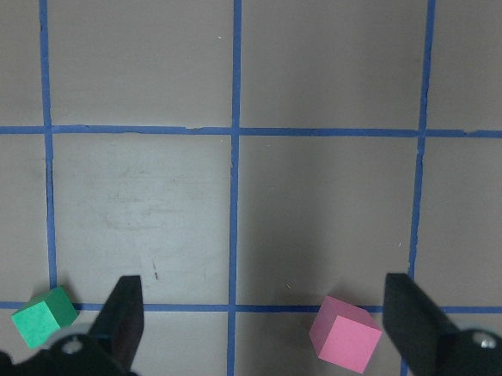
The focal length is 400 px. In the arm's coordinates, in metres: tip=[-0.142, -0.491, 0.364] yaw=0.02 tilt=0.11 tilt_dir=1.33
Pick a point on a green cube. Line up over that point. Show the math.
Green cube: at (50, 311)
Going straight down, the gripper lands at: (242, 186)
Gap right in the image ≈ -0.234 m
Gap up in the image ≈ -0.140 m
Image right, in the arm's axes = (cos(yaw), sin(yaw)) = (cos(0.02), sin(0.02)) = (1.000, 0.020)
Image up, in the arm's axes = (-sin(yaw), cos(yaw)) = (-0.020, 1.000)
Move = gap right · image right + gap up · image up = -0.234 · (1.000, 0.020) + (-0.140) · (-0.020, 1.000) = (-0.231, -0.145) m
Target = tip + move = (-0.142, -0.491) + (-0.231, -0.145) = (-0.373, -0.636) m
Length of the move = √((-0.231)² + (-0.145)²) = 0.273 m
Lined up already (within 0.02 m)? 0.273 ≥ 0.02, so no
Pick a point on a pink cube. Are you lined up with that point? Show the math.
Pink cube: at (344, 332)
Going straight down, the gripper lands at: (242, 186)
Gap right in the image ≈ 0.118 m
Gap up in the image ≈ -0.171 m
Image right, in the arm's axes = (cos(yaw), sin(yaw)) = (cos(0.02), sin(0.02)) = (1.000, 0.020)
Image up, in the arm's axes = (-sin(yaw), cos(yaw)) = (-0.020, 1.000)
Move = gap right · image right + gap up · image up = 0.118 · (1.000, 0.020) + (-0.171) · (-0.020, 1.000) = (0.121, -0.169) m
Target = tip + move = (-0.142, -0.491) + (0.121, -0.169) = (-0.021, -0.660) m
Length of the move = √(0.121² + (-0.169)²) = 0.208 m
Lined up (within 0.02 m)? 0.208 ≥ 0.02, so no
